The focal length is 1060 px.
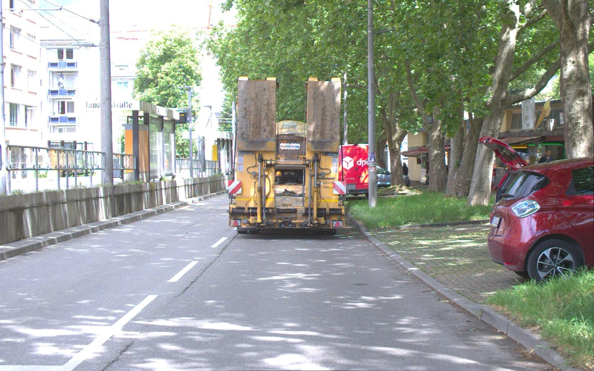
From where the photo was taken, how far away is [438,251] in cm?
1930

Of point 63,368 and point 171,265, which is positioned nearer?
point 63,368

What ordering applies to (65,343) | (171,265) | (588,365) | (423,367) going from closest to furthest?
(588,365) < (423,367) < (65,343) < (171,265)

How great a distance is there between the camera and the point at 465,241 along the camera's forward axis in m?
21.0

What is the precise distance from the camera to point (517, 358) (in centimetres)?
887

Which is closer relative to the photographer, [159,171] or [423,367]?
[423,367]

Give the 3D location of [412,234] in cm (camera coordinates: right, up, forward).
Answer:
(267, -120, 2404)

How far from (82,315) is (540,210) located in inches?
215

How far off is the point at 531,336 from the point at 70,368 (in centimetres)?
401

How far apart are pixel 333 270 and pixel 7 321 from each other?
6.65 m

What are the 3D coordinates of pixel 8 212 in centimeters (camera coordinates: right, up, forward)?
(-494, -53, 1828)

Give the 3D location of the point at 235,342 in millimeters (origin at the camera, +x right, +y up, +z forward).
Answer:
(-537, -1441, 9557)

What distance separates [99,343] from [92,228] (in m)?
14.3

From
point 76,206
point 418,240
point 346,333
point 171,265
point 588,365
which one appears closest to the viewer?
point 588,365

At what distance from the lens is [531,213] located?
12.7m

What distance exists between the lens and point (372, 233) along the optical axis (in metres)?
25.2

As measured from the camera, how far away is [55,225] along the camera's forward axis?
21.5 m

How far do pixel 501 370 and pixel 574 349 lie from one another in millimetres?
606

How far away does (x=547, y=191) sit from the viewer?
493 inches

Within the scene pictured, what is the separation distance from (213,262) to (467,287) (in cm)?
519

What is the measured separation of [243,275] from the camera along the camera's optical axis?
15.4 metres

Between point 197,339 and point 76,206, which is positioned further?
point 76,206

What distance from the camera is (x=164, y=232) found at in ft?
81.7
